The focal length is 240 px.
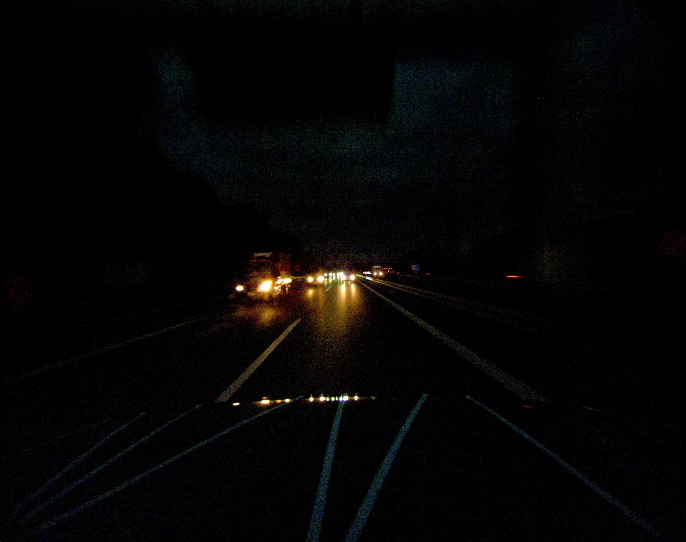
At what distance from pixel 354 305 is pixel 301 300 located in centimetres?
408

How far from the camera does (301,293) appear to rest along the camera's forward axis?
749 inches

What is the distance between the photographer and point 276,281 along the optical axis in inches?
580

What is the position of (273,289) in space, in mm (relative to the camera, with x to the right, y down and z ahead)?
(-4185, 949, 14247)

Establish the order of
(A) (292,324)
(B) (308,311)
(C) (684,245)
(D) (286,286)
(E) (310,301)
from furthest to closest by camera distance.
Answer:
1. (C) (684,245)
2. (D) (286,286)
3. (E) (310,301)
4. (B) (308,311)
5. (A) (292,324)

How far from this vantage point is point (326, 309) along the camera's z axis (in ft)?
34.5

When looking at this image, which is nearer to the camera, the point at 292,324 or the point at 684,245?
the point at 292,324

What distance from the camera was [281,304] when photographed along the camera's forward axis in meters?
13.0

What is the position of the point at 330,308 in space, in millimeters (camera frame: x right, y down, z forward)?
(-592, 1573, 10725)

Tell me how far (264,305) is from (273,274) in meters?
2.31

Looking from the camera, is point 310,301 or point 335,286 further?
point 335,286

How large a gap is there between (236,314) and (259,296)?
3.15 meters

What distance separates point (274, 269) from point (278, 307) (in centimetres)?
342

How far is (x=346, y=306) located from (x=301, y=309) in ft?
6.91

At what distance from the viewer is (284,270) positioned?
16.6m

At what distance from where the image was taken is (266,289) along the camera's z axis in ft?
44.2

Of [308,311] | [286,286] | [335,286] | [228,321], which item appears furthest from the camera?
[335,286]

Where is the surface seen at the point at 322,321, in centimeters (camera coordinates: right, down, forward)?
(-74, 161, 805)

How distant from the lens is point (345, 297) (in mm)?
15167

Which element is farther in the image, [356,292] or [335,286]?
[335,286]

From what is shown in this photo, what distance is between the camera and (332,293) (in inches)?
694

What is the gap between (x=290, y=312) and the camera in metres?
10.1

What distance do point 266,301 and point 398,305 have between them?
25.6 ft
